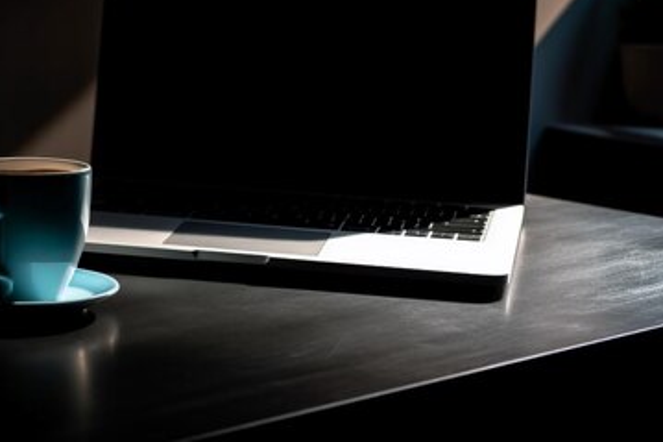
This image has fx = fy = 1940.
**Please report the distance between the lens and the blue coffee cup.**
Approx. 3.9 feet

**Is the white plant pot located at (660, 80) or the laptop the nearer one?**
The laptop

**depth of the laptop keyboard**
Approx. 4.7 feet

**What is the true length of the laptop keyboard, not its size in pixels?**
Approx. 0.9 feet

